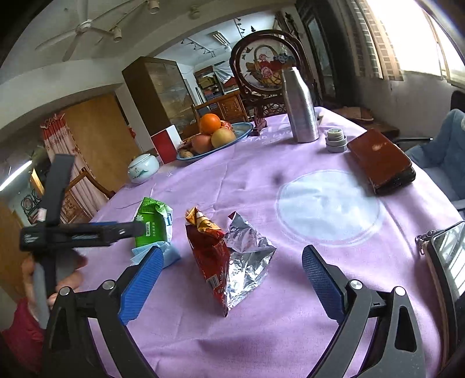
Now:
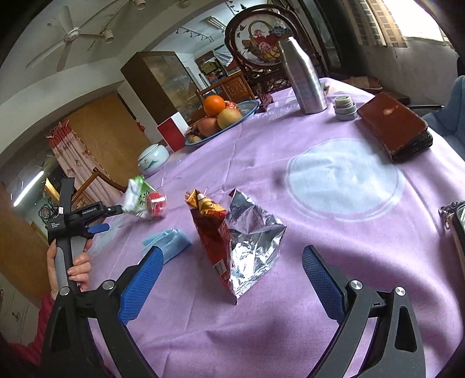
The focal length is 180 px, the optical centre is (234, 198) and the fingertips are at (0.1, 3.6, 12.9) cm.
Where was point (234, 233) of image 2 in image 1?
[231, 251]
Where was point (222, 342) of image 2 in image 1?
[213, 350]
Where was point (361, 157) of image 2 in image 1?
[346, 188]
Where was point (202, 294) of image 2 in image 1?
[192, 306]
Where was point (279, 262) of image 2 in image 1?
[267, 280]
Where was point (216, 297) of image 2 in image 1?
[206, 309]
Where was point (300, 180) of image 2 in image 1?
[289, 206]
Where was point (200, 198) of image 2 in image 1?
[198, 216]
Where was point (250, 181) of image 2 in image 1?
[241, 203]
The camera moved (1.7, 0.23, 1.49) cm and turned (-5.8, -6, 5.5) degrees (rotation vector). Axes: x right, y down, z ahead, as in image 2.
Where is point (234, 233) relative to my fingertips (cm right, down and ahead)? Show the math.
In image 1: (231, 251)
Lens distortion: small
Without the rotation = (231, 251) rotated by (5.8, 6, -5.5) degrees = (254, 231)
Parallax in x = 254 − 234 = 20 px
Pixels from centre = 254 − 234 = 20 px
Depth = (focal length × move right − pixels from centre × move ahead) ÷ parallax = (180 × 1.7 − 20 × 1.49) ÷ 20 = (306 − 29.8) ÷ 20 = 276.2 ÷ 20 = 13.8 cm
Right of the camera = (x − centre x) × depth ÷ focal length = (234 − 234) × 13.8 ÷ 180 = 0.0 cm
Down from the camera = (y − centre y) × depth ÷ focal length = (233 − 198) × 13.8 ÷ 180 = 2.7 cm
Offset = (right, down, depth) − fingertips = (0.0, 2.7, 13.8) − (0.1, 3.6, 12.9) = (-0.1, -0.9, 0.9) cm
Between the fingers? maybe
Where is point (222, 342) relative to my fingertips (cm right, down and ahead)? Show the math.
In image 1: (213, 350)
Lens distortion: too large to triangulate
Estimated depth ≈ 11.6 cm
Right of the camera ≈ -1.0 cm
Down from the camera ≈ 12.3 cm
Offset = (right, down, depth) − fingertips = (-1.0, 12.3, 11.6) − (0.1, 3.6, 12.9) = (-1.1, 8.7, -1.3) cm
Between the fingers? no
